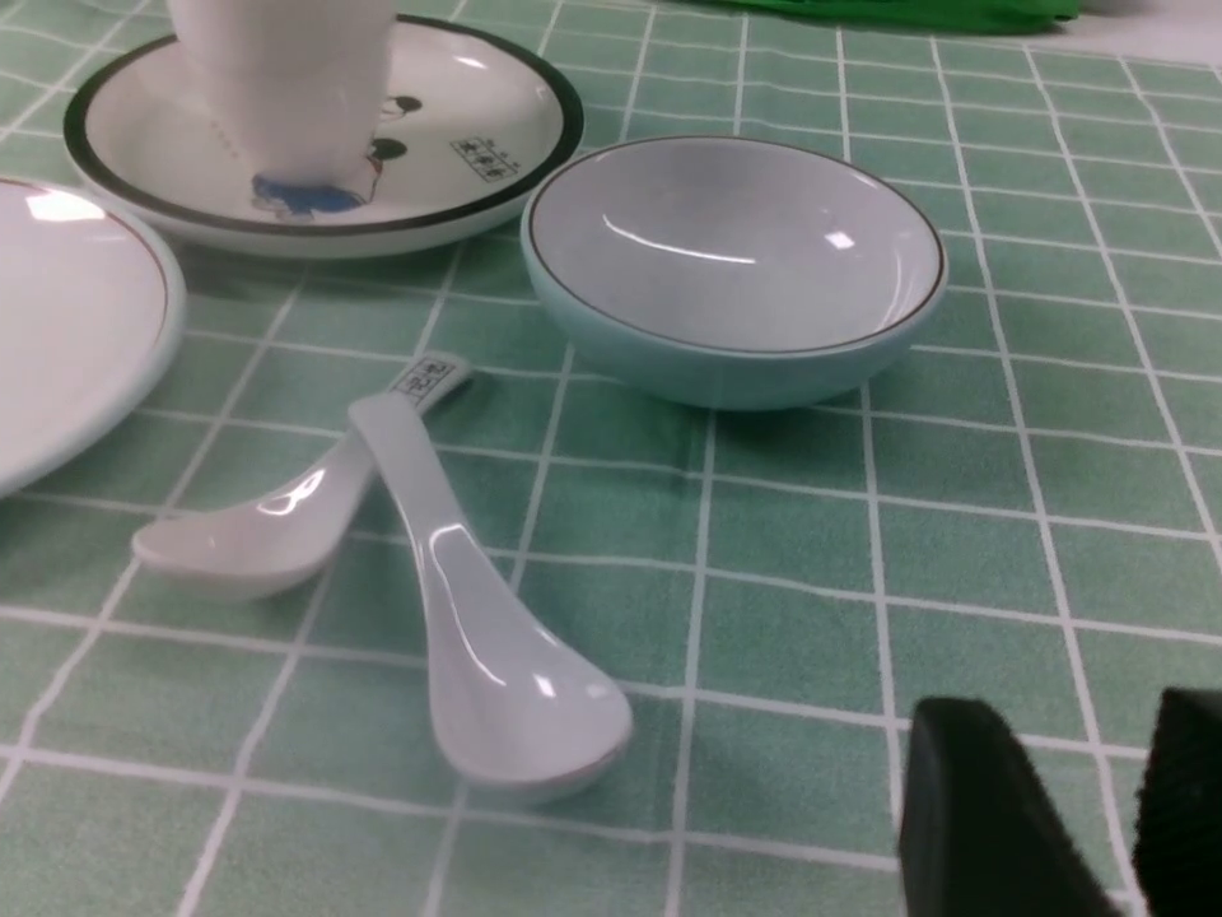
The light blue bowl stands 0.045 meters high.
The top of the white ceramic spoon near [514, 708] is 0.025 meters above the tabletop.
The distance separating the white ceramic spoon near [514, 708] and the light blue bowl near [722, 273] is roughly 0.214 meters.
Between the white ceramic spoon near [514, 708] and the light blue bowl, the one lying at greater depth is the light blue bowl.
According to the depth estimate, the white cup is 0.390 meters from the camera.
